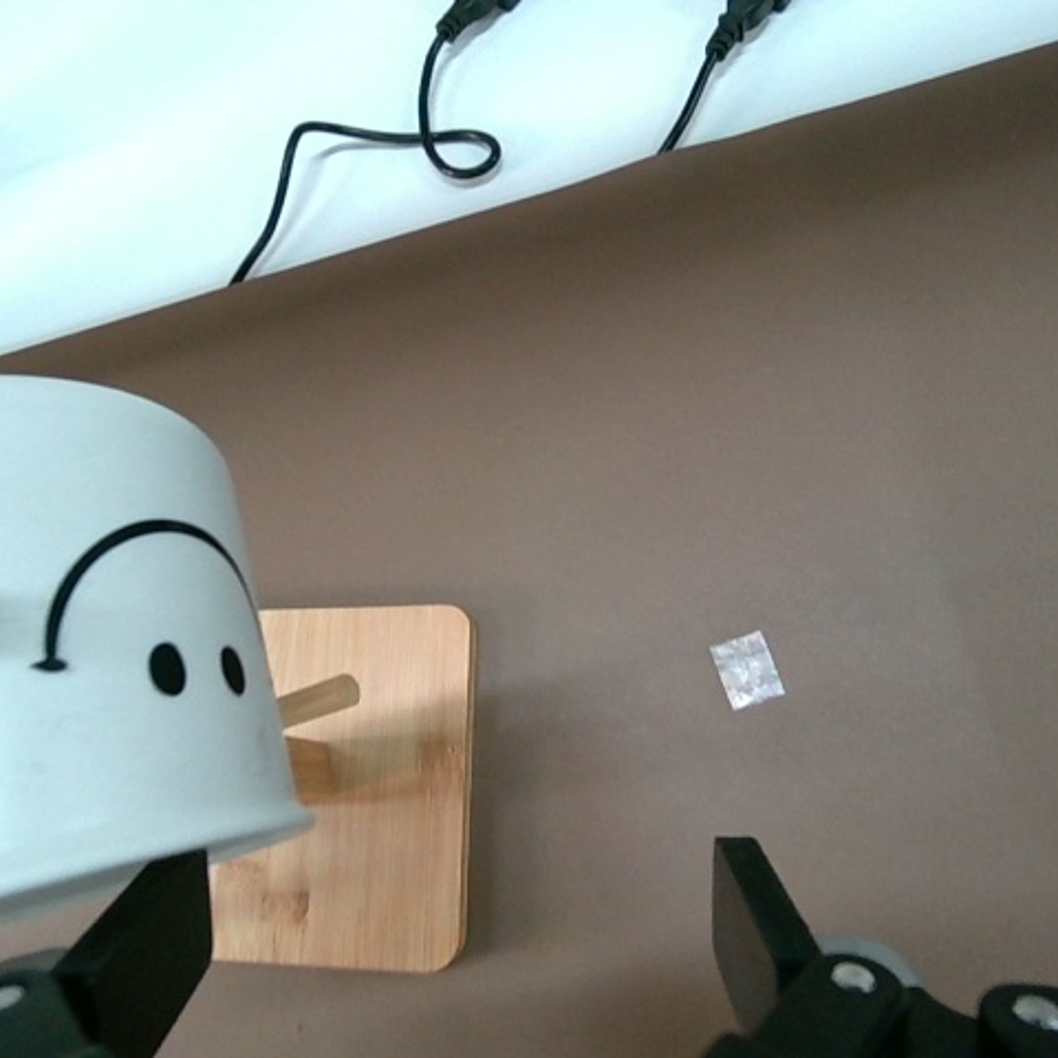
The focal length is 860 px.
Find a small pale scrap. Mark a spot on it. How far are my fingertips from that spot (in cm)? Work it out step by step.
Where the fingertips would meet: at (466, 861), depth ≈ 16.4 cm
Small pale scrap: at (746, 666), depth ≈ 37.8 cm
Ahead = object depth - fingertip depth = 37.8 - 16.4 = 21.4 cm
Right of the fingertips ≈ 11.0 cm
Down from the fingertips ≈ -0.6 cm
Straight-line distance = √(ahead² + right² + down²) = √(21.4² + 11.0² + (-0.6)²) = 24.1 cm
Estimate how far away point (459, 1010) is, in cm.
36.0
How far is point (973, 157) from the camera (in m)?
0.430
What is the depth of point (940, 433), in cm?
39.1
